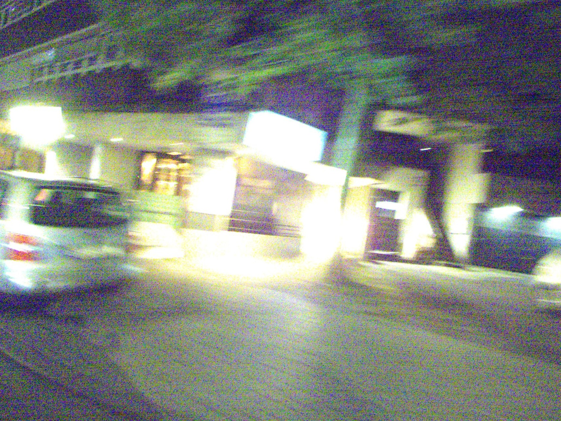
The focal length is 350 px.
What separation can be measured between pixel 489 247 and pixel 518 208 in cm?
187

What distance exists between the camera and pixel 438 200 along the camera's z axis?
1749 centimetres

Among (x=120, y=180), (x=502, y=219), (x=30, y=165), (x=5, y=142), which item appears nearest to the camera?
(x=120, y=180)

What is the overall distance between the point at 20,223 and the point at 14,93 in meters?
17.2

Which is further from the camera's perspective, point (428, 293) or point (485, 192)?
point (485, 192)

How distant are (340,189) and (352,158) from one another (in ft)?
2.27

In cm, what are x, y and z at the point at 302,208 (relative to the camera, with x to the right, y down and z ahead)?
(81, -6, 1294)

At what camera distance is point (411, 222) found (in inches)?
644

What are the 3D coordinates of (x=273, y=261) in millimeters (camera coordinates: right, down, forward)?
(-182, 1340, 9378)

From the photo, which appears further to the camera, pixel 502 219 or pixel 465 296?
pixel 502 219

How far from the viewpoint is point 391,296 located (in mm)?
7474

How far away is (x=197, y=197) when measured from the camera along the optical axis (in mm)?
8251

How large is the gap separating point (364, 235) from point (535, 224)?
8401 millimetres

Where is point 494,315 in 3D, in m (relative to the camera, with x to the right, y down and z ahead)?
(4.38, 2.06, 6.96)

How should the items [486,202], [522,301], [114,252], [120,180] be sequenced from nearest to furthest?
[114,252], [522,301], [120,180], [486,202]

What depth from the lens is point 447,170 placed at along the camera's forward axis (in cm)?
1697

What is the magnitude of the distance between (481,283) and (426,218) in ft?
20.7

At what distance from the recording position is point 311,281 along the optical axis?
24.0 feet

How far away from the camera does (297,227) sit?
1296 cm

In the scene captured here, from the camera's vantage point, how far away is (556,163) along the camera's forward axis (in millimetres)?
16961

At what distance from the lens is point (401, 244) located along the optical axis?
15891 mm

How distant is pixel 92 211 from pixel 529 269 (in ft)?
52.1
